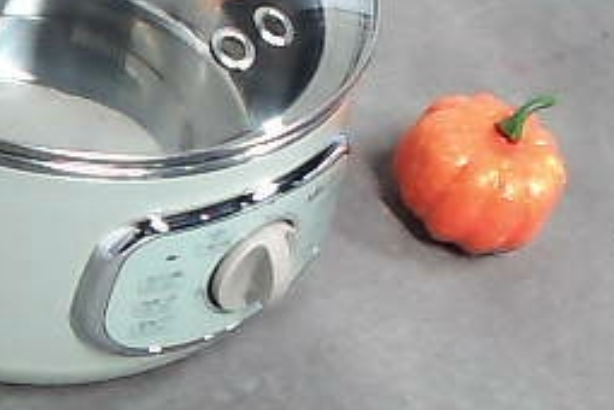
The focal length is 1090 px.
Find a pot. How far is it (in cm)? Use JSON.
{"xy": [34, 20], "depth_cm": 50.8}
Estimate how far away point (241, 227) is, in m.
0.370
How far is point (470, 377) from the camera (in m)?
0.496
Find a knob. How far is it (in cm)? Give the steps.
Location: (254, 273)
Endpoints: (209, 293), (293, 251)
Size in the image = √((293 - 209)² + (293 - 251)²) = 94 px
True size ≈ 3.4 cm
Distance = focal length · true size / size in the image = 1090 · 3.4 / 94 = 39.4 cm
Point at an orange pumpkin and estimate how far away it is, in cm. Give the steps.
Location: (477, 165)
Endpoints: (396, 173), (564, 173)
Size in the image = 564 - 396 = 168 px
True size ≈ 8.1 cm
Distance = focal length · true size / size in the image = 1090 · 8.1 / 168 = 52.6 cm
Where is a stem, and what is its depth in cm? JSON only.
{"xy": [516, 121], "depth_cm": 52.8}
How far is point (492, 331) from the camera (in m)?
0.518
